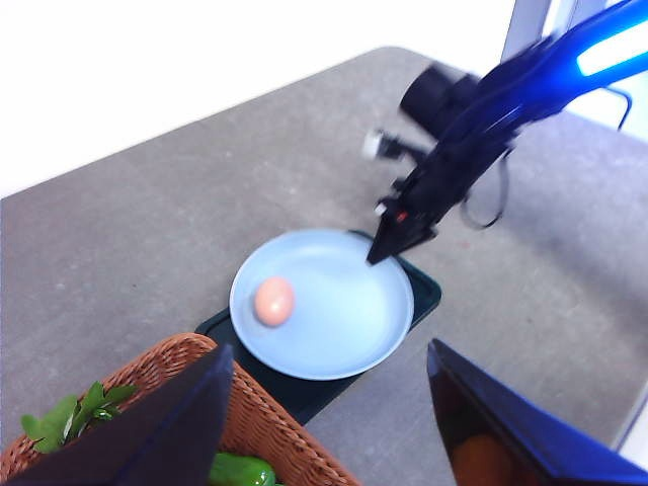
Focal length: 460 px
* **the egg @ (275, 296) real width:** 4.5 centimeters.
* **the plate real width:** 21.3 centimeters.
